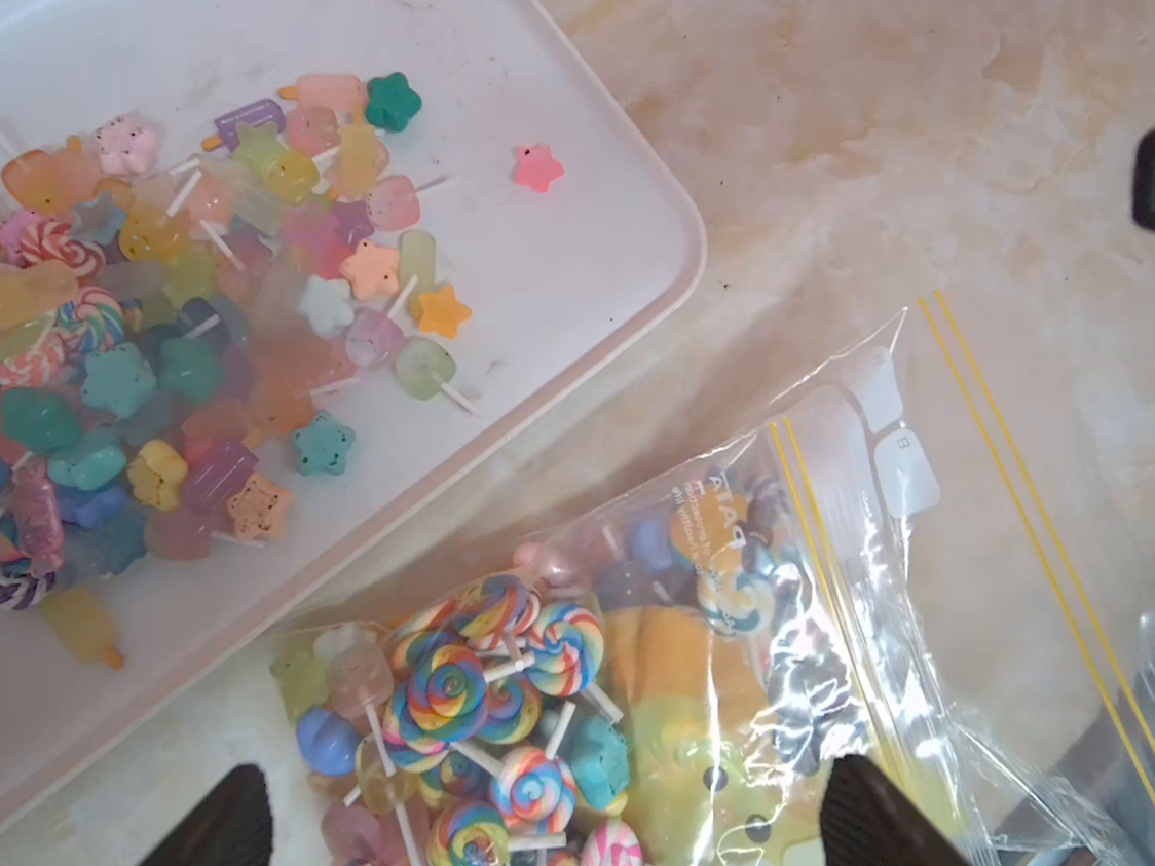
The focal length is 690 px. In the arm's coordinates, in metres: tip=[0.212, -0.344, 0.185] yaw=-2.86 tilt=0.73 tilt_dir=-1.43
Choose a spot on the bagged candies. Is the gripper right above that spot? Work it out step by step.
Bagged candies: at (482, 707)
Spot straight below the gripper: (490, 683)
Gap right in the image ≈ -0.002 m
Gap up in the image ≈ -0.007 m
Image right, in the arm's axes = (cos(yaw), sin(yaw)) = (cos(-2.86), sin(-2.86)) = (-0.961, -0.278)
Image up, in the arm's axes = (-sin(yaw), cos(yaw)) = (0.278, -0.961)
Move = gap right × image right + gap up × image up = -0.002 × (-0.961, -0.278) + (-0.007) × (0.278, -0.961) = (0.000, 0.007) m
New position = tip + move = (0.212, -0.344) + (0.000, 0.007) = (0.212, -0.337) m
Length of the move = √(0.000² + 0.007²) = 0.007 m
Lined up (within 0.02 m)? 0.007 < 0.02, so yes
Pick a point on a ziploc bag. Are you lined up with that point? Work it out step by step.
Ziploc bag: at (737, 651)
Spot straight below the gripper: (490, 683)
Gap right in the image ≈ 0.078 m
Gap up in the image ≈ 0.008 m
Image right, in the arm's axes = (cos(yaw), sin(yaw)) = (cos(-2.86), sin(-2.86)) = (-0.961, -0.278)
Image up, in the arm's axes = (-sin(yaw), cos(yaw)) = (0.278, -0.961)
Move = gap right × image right + gap up × image up = 0.078 × (-0.961, -0.278) + 0.008 × (0.278, -0.961) = (-0.073, -0.029) m
New position = tip + move = (0.212, -0.344) + (-0.073, -0.029) = (0.139, -0.373) m
Length of the move = √((-0.073)² + (-0.029)²) = 0.079 m
Lined up (within 0.02 m)? 0.079 ≥ 0.02, so no
